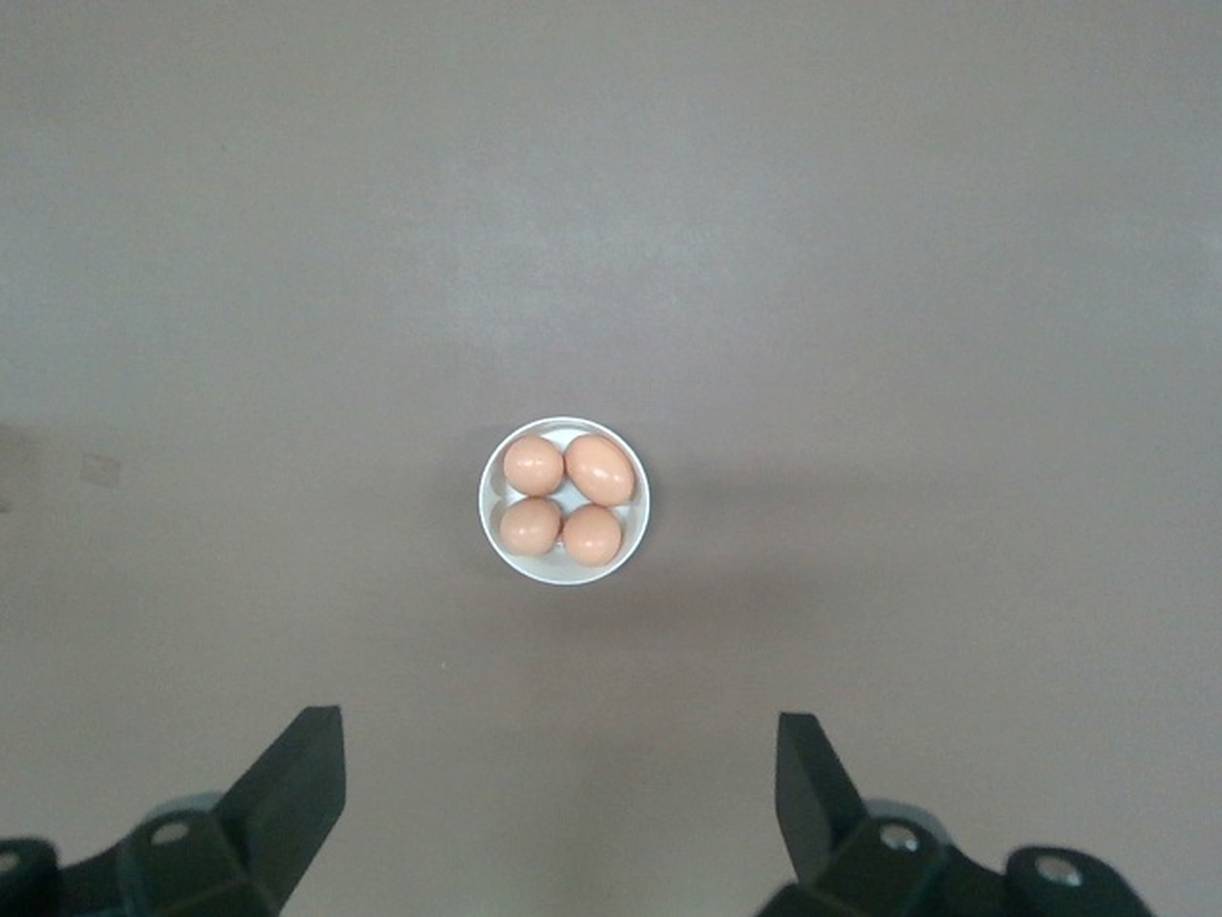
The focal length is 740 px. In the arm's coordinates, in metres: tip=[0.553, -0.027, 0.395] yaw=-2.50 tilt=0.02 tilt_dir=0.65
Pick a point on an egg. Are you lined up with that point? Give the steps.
Egg: pixel (596, 463)
Going straight down, the gripper lands at: (606, 488)
Offset right in the image ≈ -0.006 m
Offset up in the image ≈ 0.017 m
Image right, in the arm's axes = (cos(yaw), sin(yaw)) = (cos(-2.50), sin(-2.50)) = (-0.801, -0.598)
Image up, in the arm's axes = (-sin(yaw), cos(yaw)) = (0.598, -0.801)
Move = offset right × image right + offset up × image up = -0.006 × (-0.801, -0.598) + 0.017 × (0.598, -0.801) = (0.015, -0.010) m
Goal = tip + move = (0.553, -0.027) + (0.015, -0.010) = (0.568, -0.037) m
Distance to move = √(0.015² + (-0.010)²) = 0.018 m
Lined up (within 0.02 m)? 0.018 < 0.02, so yes
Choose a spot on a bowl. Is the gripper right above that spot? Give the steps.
Bowl: pixel (554, 568)
Going straight down, the gripper lands at: (606, 488)
Offset right in the image ≈ -0.038 m
Offset up in the image ≈ -0.059 m
Image right, in the arm's axes = (cos(yaw), sin(yaw)) = (cos(-2.50), sin(-2.50)) = (-0.801, -0.598)
Image up, in the arm's axes = (-sin(yaw), cos(yaw)) = (0.598, -0.801)
Move = offset right × image right + offset up × image up = -0.038 × (-0.801, -0.598) + (-0.059) × (0.598, -0.801) = (-0.005, 0.070) m
Goal = tip + move = (0.553, -0.027) + (-0.005, 0.070) = (0.548, 0.043) m
Distance to move = √((-0.005)² + 0.070²) = 0.070 m
Lined up (within 0.02 m)? 0.070 ≥ 0.02, so no
